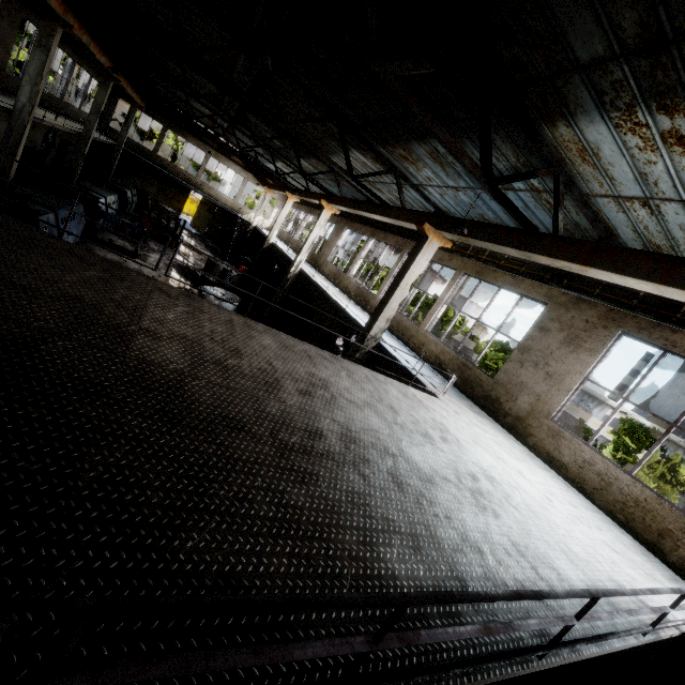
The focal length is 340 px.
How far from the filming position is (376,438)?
4238 millimetres

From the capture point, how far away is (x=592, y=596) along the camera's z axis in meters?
2.15

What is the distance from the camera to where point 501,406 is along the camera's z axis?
31.8 ft

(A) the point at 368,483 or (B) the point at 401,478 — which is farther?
(B) the point at 401,478

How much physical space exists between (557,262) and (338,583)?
7043mm

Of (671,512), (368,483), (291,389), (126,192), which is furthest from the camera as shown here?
(126,192)

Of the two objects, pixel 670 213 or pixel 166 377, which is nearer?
pixel 166 377

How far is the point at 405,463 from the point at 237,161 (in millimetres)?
39004

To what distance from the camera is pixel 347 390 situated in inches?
207

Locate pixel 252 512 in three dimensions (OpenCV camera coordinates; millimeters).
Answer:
(-577, 1082, 2184)

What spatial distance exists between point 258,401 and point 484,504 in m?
3.05

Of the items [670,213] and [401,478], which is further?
[670,213]

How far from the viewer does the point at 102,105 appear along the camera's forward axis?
66.6ft

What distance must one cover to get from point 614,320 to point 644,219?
2.33m

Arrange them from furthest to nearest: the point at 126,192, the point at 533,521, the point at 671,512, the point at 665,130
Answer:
the point at 126,192, the point at 671,512, the point at 665,130, the point at 533,521

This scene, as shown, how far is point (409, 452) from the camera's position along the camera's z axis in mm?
4418

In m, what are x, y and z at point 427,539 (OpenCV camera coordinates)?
(0.73, 1.69, 2.94)

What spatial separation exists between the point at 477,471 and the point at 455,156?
538cm

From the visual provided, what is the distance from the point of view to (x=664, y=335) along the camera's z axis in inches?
289

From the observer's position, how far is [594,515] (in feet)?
21.5

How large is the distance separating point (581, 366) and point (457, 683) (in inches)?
333

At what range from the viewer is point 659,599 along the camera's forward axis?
4570 mm

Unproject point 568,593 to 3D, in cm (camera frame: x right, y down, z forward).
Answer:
(134, 149, 203)
